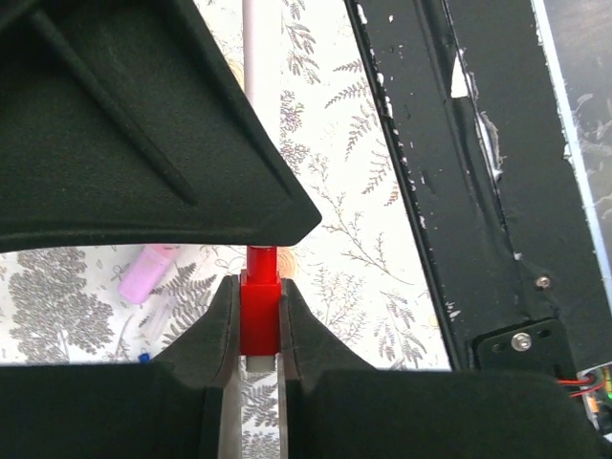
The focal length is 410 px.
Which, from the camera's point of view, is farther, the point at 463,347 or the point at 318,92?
the point at 463,347

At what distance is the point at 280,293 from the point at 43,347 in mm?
307

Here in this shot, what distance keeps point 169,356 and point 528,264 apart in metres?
0.324

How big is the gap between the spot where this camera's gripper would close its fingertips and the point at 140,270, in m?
0.197

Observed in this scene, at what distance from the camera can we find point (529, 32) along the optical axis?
315mm

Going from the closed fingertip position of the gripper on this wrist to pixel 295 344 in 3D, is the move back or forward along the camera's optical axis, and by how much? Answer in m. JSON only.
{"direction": "back", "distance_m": 0.062}

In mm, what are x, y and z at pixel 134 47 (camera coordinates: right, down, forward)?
(-34, -37, 80)

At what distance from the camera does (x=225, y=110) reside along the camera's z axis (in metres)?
0.093

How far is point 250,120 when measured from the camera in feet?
0.307

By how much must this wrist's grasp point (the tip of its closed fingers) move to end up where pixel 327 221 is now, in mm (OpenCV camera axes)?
(32, -27, 177)

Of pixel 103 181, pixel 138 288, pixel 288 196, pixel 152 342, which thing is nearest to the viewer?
pixel 103 181

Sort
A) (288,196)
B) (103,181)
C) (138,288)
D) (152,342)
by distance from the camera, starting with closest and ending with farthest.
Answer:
(103,181), (288,196), (138,288), (152,342)

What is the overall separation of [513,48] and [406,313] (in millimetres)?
214

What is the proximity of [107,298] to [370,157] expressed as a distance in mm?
240

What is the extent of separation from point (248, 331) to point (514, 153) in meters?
0.284

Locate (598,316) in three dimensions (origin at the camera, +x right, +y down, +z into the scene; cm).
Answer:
(23.0, 6.9, 34.3)

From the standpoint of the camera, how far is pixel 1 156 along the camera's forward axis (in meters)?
0.074

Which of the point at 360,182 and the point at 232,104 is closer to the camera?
the point at 232,104

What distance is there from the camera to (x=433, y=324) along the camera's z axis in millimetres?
340

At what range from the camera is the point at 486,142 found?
32.2 centimetres

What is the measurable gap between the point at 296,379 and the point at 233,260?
0.267 metres

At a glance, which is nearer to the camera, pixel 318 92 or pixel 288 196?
pixel 288 196

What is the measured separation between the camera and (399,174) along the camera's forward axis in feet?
1.066

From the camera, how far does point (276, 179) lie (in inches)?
4.16

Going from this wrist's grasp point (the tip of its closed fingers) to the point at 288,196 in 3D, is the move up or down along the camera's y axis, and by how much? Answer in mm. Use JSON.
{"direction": "up", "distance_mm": 29}

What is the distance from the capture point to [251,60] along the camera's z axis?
0.098 metres

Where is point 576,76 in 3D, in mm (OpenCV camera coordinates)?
(198, -113, 320)
